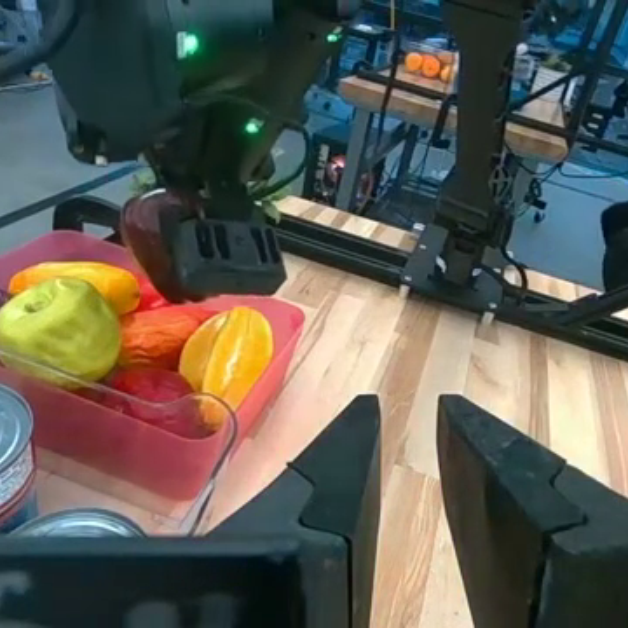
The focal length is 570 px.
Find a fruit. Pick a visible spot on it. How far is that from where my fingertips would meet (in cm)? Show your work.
Where the fingertips would meet: pixel (415, 418), depth ≈ 11.0 cm
Fruit: pixel (58, 321), depth ≈ 35.4 cm
Ahead = object depth - fingertip depth = 35.4 - 11.0 = 24.4 cm
Right of the fingertips ≈ -20.2 cm
Down from the fingertips ≈ -1.8 cm
Straight-line distance = sqrt(ahead^2 + right^2 + down^2) = sqrt(24.4^2 + (-20.2)^2 + (-1.8)^2) = 31.7 cm
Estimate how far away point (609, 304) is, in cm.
66.0
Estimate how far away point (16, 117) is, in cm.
326.4
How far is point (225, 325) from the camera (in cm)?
44.2
